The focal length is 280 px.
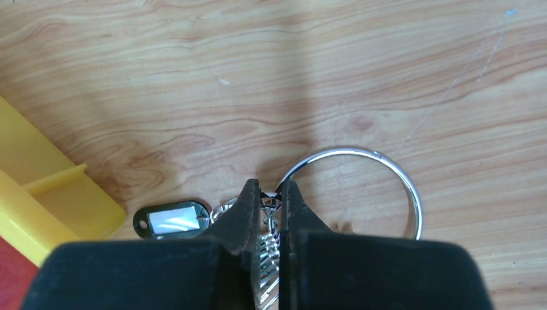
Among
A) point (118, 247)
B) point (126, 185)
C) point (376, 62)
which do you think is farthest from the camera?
point (126, 185)

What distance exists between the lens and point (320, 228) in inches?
3.26

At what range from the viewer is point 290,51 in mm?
141

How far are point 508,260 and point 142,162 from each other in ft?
0.714

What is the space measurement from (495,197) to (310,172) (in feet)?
0.334

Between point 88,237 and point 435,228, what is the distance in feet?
0.592

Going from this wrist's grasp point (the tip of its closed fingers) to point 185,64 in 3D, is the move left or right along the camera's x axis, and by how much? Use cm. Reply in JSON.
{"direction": "left", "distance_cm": 3.9}

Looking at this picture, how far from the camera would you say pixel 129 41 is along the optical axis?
0.475 feet

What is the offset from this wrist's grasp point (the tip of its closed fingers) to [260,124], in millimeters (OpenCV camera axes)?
(1, -33, 1)

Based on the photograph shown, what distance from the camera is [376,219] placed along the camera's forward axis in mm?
157

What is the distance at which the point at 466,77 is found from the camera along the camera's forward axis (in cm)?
13.7

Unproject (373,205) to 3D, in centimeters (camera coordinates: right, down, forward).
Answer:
(5.8, 2.9, 15.5)

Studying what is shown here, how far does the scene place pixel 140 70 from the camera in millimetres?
148

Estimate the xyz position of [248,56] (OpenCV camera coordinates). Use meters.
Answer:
(-0.012, -0.050, 0.142)

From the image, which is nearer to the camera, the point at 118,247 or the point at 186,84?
the point at 118,247

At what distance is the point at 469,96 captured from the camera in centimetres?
13.9

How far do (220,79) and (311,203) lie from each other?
0.085 m

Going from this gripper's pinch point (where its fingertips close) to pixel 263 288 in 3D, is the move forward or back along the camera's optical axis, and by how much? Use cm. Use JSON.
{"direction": "forward", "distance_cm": 1.9}

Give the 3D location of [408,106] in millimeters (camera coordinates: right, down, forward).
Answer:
(71, -24, 142)

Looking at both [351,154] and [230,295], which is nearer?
[230,295]

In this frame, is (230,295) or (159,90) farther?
(159,90)

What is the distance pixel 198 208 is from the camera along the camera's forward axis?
0.161m

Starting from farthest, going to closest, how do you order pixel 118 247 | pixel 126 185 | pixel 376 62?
pixel 126 185
pixel 376 62
pixel 118 247

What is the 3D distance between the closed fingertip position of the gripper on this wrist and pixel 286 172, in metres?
0.017

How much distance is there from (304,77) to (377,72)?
0.037m

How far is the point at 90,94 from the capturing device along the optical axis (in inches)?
6.00

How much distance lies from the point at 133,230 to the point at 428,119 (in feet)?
0.595
